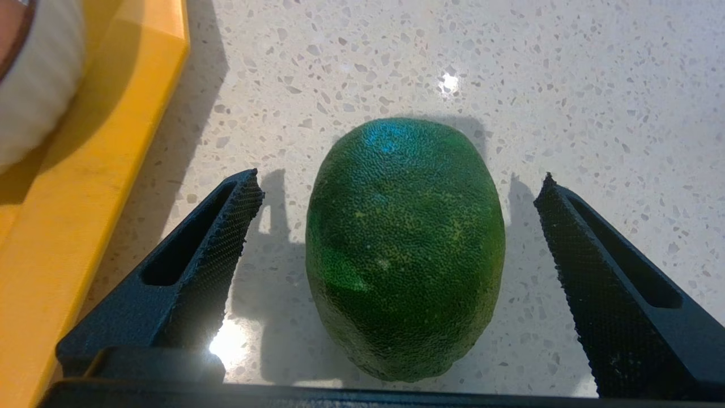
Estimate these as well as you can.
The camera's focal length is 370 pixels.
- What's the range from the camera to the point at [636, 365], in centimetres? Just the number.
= 7.2
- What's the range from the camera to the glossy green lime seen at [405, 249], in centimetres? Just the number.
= 9.7
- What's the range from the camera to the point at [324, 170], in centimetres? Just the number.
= 11.5
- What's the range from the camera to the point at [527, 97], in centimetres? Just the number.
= 17.6
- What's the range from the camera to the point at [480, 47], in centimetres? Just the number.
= 17.6
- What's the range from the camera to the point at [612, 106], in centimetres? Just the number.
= 18.3
